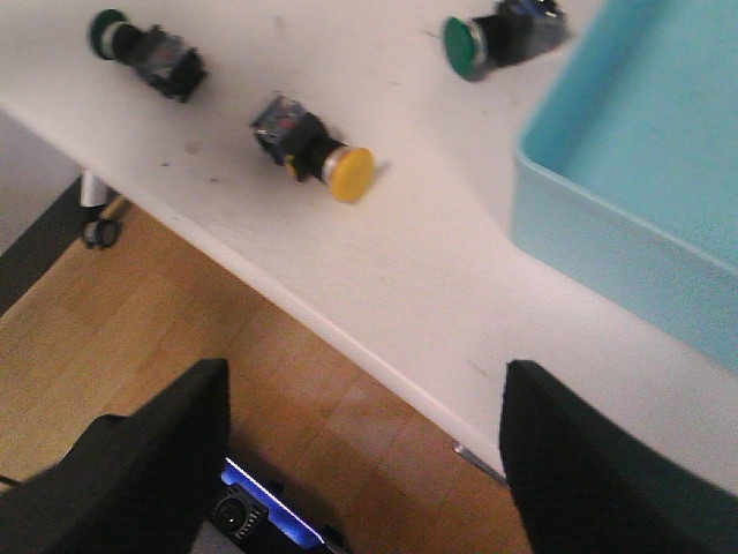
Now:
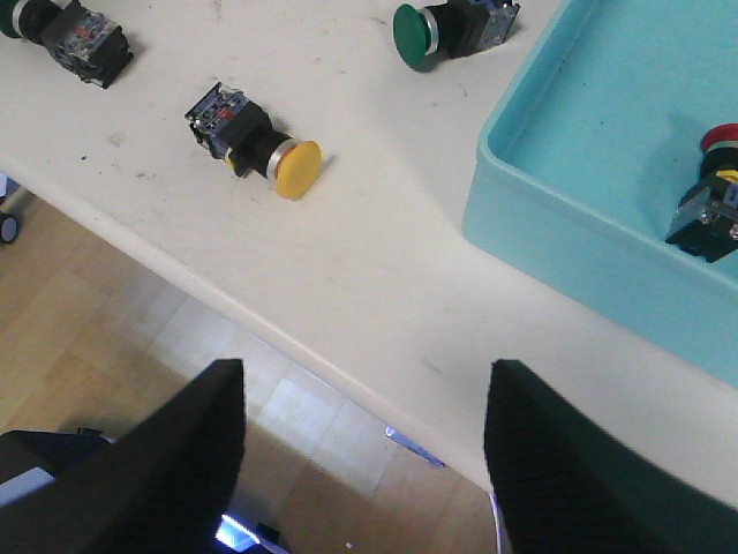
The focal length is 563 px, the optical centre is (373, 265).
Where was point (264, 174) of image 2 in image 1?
[321, 179]
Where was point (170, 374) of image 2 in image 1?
[248, 374]
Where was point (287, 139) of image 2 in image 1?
[340, 146]
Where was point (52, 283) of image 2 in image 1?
[146, 285]
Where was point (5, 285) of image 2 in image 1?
[105, 286]
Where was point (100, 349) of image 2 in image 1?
[186, 347]
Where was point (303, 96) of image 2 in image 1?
[360, 107]
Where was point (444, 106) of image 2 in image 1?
[495, 114]
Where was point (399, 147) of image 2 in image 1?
[448, 153]
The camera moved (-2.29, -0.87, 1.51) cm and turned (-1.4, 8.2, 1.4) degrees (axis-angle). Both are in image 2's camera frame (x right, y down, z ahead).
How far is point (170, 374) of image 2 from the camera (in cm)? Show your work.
In image 1: (248, 374)
Lens distortion: small
With the camera's turn undone = (248, 374) rotated by (1.4, -8.2, -1.4) degrees = (164, 368)
Shift in x = 164 - 170 = -6 px, too small to triangulate
Estimated depth ≈ 104.1 cm
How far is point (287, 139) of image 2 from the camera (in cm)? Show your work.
In image 1: (340, 146)
Lens distortion: small
With the camera's turn undone = (340, 146) rotated by (1.4, -8.2, -1.4) degrees = (254, 131)
Shift in x = 254 - 287 = -33 px
Pixels from centre = 254 - 373 = -119 px
Depth = (focal length × move right - pixels from centre × move ahead) / shift = (563 × (-2.29) - (-119) × 1.51) / (-33) = (-1289.27 - (-179.69)) / (-33) = -1109.58 / (-33) = 33.6 cm
